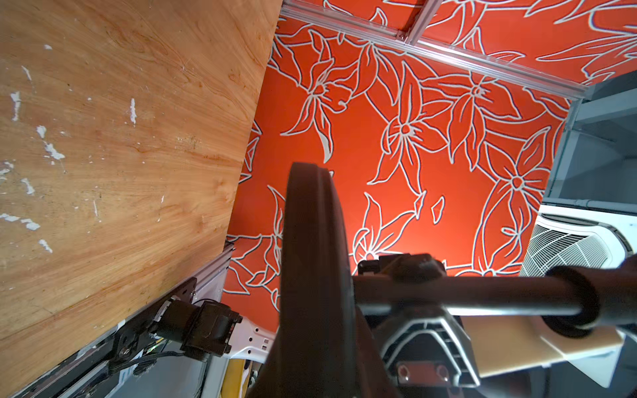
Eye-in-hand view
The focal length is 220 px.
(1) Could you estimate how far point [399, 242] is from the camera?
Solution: 72.6 cm
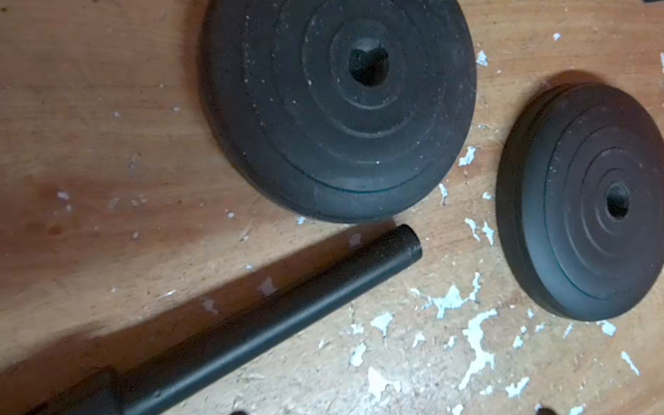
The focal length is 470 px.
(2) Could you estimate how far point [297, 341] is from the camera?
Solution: 19.0 cm
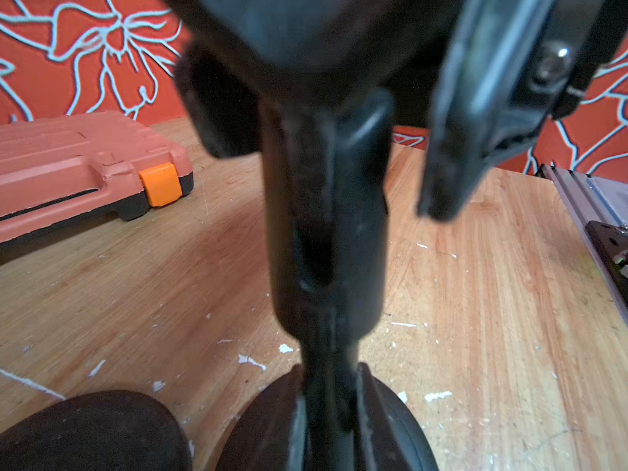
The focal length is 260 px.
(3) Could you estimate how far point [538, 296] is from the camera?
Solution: 24.3 cm
